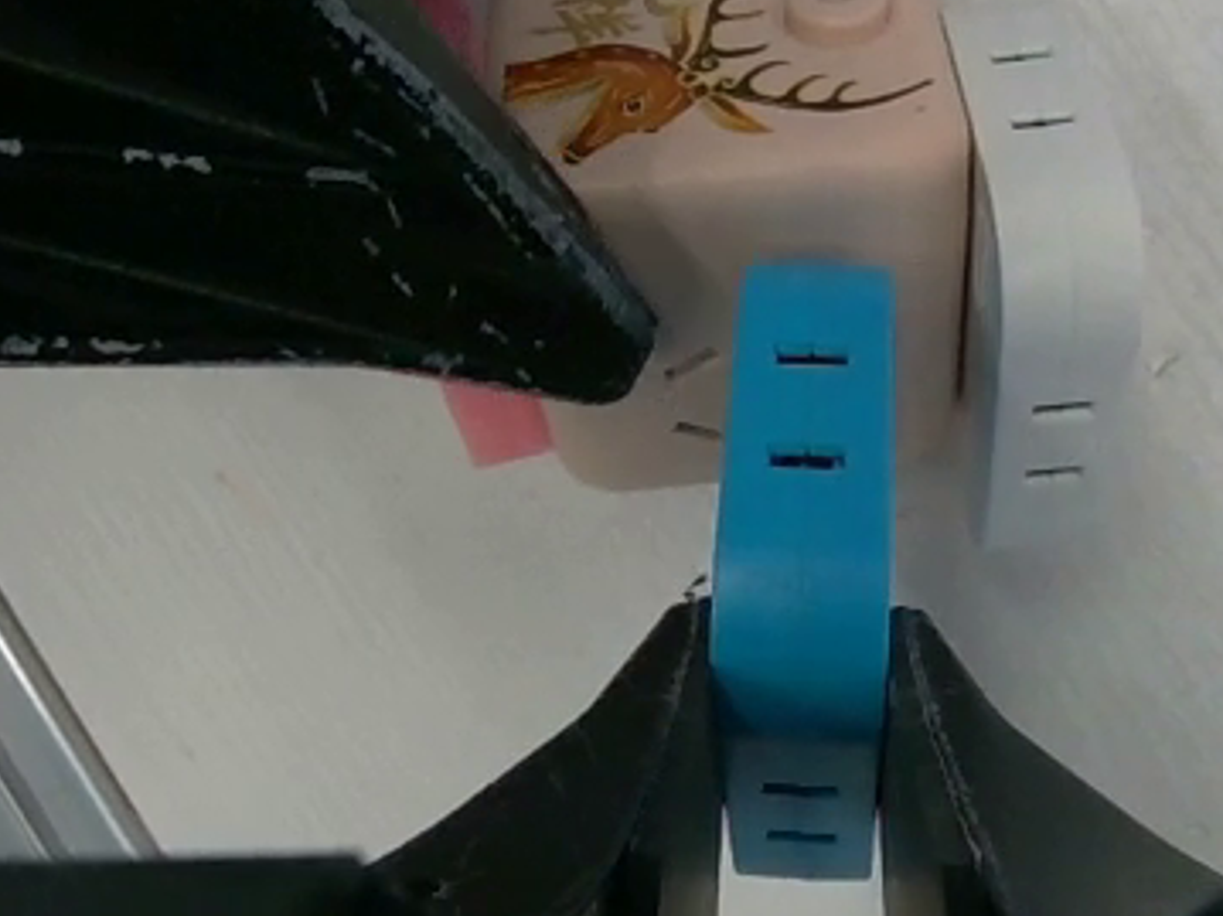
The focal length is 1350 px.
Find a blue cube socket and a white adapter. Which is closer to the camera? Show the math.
Blue cube socket: at (805, 481), depth: about 12.5 cm
White adapter: at (1054, 243), depth: about 14.8 cm
Comparison: 12.5 < 14.8
Closer: blue cube socket
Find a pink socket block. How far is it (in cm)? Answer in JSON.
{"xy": [730, 80], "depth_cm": 15.2}
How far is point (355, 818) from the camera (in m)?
0.251
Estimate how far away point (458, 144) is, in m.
0.121
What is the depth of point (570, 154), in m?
0.146
